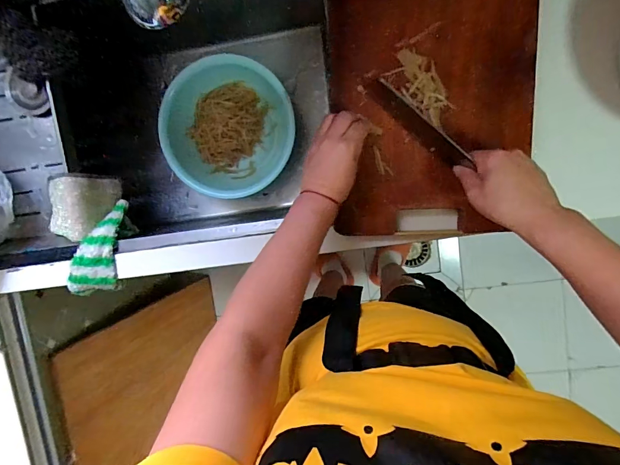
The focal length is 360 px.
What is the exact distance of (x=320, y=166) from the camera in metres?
0.420

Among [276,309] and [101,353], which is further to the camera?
[101,353]

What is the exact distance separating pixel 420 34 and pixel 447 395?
0.420m

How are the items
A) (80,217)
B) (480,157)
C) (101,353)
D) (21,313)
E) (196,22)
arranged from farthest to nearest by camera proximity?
(101,353) > (196,22) > (21,313) > (80,217) > (480,157)

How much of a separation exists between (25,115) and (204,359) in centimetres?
56.1

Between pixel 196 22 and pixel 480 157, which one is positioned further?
pixel 196 22

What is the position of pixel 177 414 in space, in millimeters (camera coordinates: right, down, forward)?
(-93, 128, 250)

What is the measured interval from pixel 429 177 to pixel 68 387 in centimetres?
81.6

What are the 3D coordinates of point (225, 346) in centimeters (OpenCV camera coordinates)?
(-6.9, 9.3, 28.9)

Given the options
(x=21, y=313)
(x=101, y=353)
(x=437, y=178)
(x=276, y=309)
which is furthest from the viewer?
(x=101, y=353)

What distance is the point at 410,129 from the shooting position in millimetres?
472

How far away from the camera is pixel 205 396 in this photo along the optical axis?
0.864ft

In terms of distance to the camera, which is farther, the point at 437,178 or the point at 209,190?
the point at 209,190

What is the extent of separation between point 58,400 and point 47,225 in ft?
1.228

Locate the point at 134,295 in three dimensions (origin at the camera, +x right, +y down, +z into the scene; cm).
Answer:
(-46.9, 16.8, 95.1)

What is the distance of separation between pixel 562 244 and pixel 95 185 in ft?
2.033

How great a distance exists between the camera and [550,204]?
1.132 feet

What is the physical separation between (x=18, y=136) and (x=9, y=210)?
0.408ft

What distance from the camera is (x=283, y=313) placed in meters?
0.329

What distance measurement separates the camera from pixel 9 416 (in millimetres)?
696

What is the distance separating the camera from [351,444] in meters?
0.206

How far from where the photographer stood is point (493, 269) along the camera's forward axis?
1.238 metres

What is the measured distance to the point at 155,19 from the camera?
28.1cm
